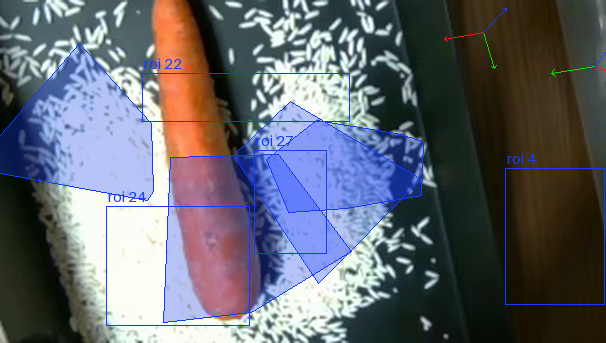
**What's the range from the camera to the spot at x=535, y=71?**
261 millimeters

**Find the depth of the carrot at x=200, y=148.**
241 millimeters

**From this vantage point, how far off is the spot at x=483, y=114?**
262 millimeters

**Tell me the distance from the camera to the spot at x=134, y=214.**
261 millimeters

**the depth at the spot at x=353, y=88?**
257 millimeters

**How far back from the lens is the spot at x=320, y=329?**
277 millimeters

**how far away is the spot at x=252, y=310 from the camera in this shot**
273 millimeters

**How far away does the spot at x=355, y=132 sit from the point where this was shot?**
261 millimeters

